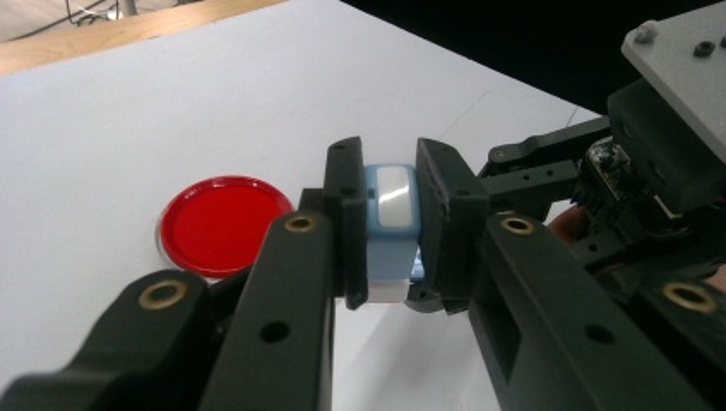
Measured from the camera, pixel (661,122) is 4.7 inches away.
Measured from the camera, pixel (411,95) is 15.3 inches away.
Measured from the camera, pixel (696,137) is 4.4 inches away.
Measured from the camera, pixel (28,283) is 7.3 inches away.
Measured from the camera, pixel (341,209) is 3.3 inches away.
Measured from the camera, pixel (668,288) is 2.4 inches away.
